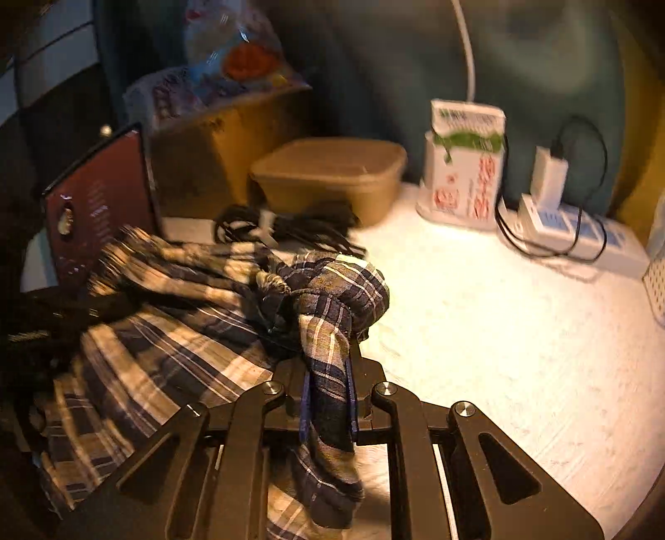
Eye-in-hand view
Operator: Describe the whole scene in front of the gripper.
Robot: A dark two-jawed gripper is holding a bunched piece of plaid fabric over a white tabletop. Behind it are a tan lidded container, a bundle of black cable, a white box with green and red printing, and a white power strip with a charger plugged in. A cardboard box with plastic packaging on top stands at the back left.
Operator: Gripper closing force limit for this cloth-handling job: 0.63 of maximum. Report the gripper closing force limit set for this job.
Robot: 0.63 of maximum
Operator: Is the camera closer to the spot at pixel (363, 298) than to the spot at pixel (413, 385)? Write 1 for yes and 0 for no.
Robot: 1
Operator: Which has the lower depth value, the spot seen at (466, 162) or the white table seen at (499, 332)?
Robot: white table
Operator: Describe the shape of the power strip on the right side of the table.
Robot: It is a long, rectangular block.
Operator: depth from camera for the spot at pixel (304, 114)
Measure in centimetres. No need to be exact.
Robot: 32
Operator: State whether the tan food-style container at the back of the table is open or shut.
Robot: The tan container is shut, with its lid on.
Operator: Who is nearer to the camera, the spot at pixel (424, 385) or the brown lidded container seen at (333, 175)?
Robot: spot at pixel (424, 385)
